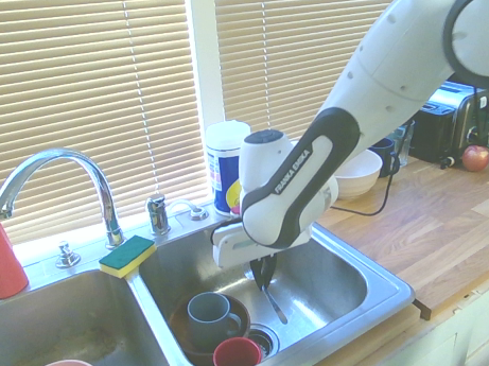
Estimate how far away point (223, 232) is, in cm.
75.3
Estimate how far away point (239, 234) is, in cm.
75.6
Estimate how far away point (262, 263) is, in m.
0.821
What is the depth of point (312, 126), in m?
0.520
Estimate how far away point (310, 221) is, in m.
0.634
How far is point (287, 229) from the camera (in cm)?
58.6
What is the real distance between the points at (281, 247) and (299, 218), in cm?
5.5
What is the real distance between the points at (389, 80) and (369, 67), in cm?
2.8
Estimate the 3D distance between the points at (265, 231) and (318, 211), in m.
0.101
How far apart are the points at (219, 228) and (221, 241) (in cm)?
2.3
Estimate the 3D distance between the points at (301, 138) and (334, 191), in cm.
17.5
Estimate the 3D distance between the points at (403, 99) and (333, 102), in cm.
8.1
